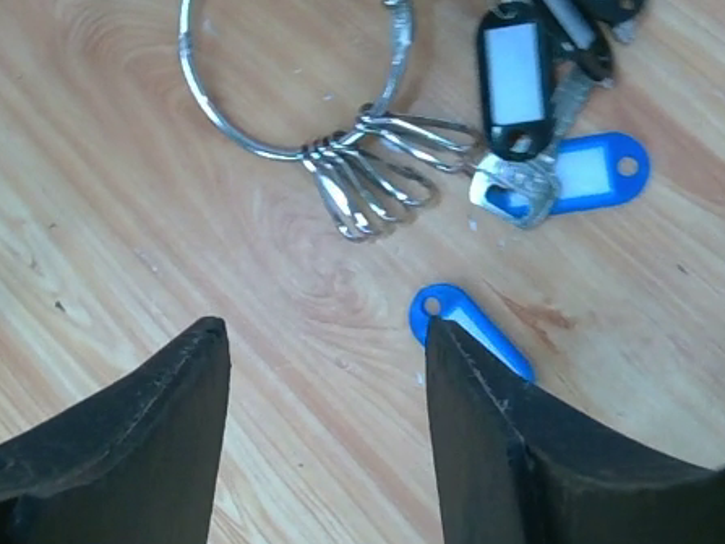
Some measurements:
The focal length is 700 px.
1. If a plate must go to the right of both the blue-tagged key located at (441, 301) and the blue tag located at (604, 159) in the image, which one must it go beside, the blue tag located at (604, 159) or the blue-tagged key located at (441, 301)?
the blue tag
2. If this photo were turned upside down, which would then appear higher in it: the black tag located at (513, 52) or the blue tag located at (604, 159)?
the blue tag
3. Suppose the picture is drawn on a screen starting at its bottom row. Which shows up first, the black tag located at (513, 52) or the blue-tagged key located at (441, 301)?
the blue-tagged key
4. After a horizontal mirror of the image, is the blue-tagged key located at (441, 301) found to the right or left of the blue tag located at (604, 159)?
right
